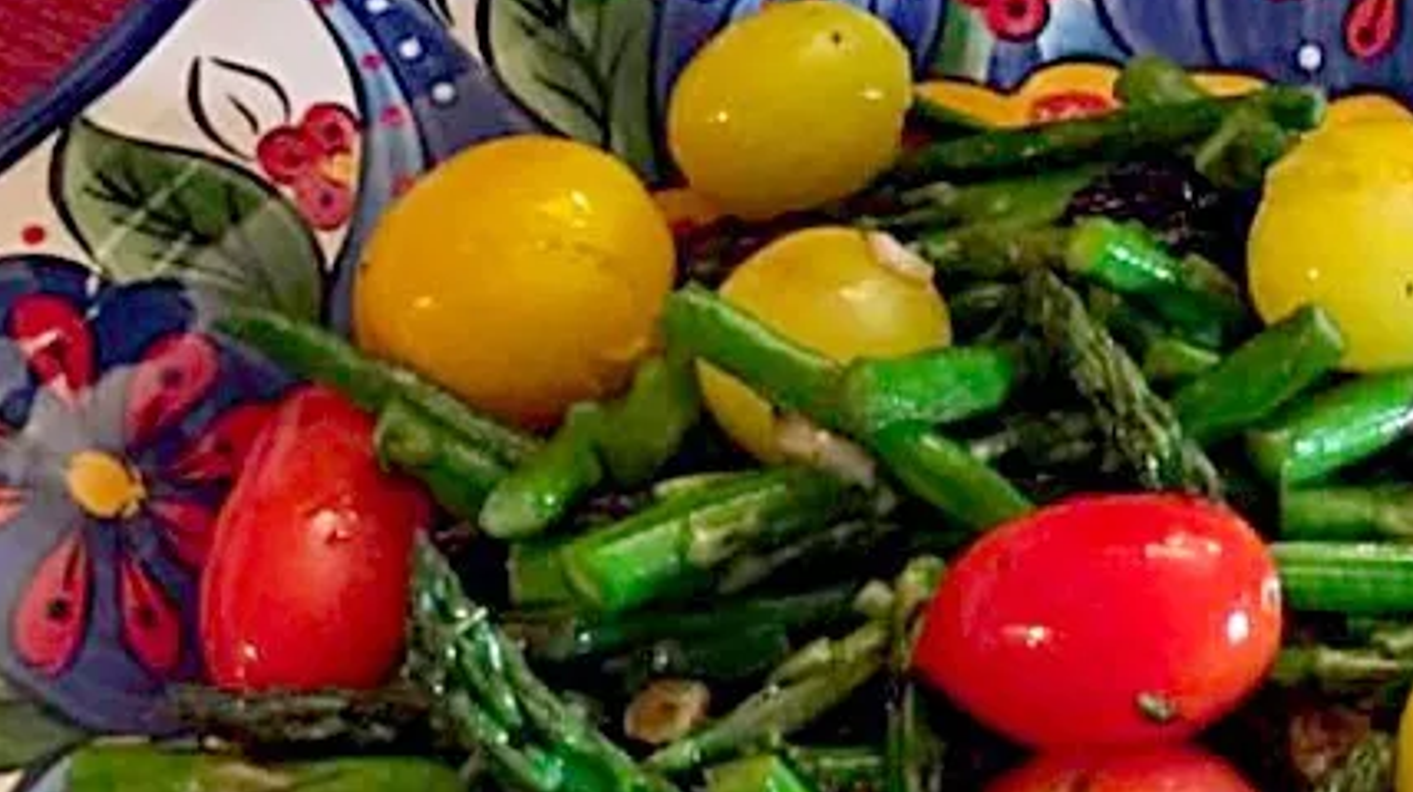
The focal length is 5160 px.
The distance from the camera to the red cherry tomato at (1107, 622) is 41.9 cm.
Measured from the camera, the spot at (1292, 292) is 45.1 cm away.
Relative to the camera, the spot at (311, 546) sits at a depth of 45.0 cm.
As the crow flies, the red cherry tomato at (1107, 622) to the spot at (311, 546) is 7.6 cm.
The real-world distance between the spot at (1292, 292) and the spot at (1302, 206) is approximately 0.8 cm.
In camera coordinates, the spot at (1302, 206) has a depth of 45.1 cm.
The depth of the spot at (836, 321) is 45.1 cm.
